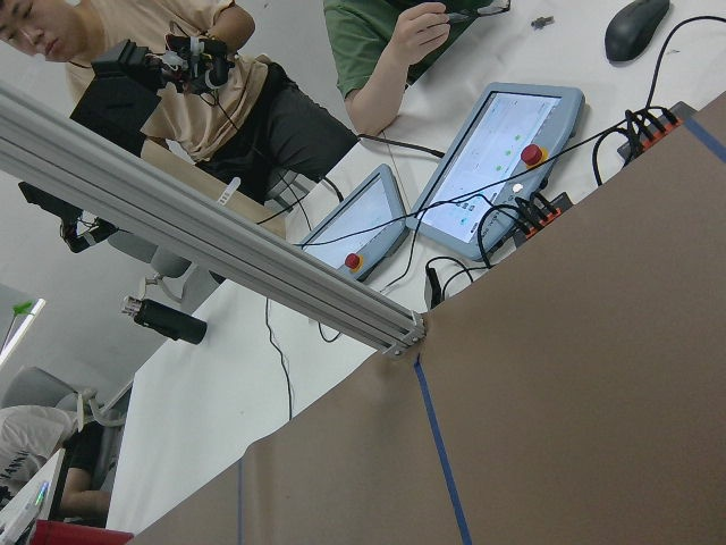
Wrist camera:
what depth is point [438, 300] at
80.3 centimeters.
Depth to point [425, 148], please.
101.8 centimeters.
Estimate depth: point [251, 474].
83.3 centimeters.
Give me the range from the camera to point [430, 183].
93.5 centimeters.
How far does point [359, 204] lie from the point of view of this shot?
109.8 centimeters.
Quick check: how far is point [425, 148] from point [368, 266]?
25.8 centimeters.
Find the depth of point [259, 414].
109.5 centimeters.
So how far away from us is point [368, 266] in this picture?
97.9 centimeters.
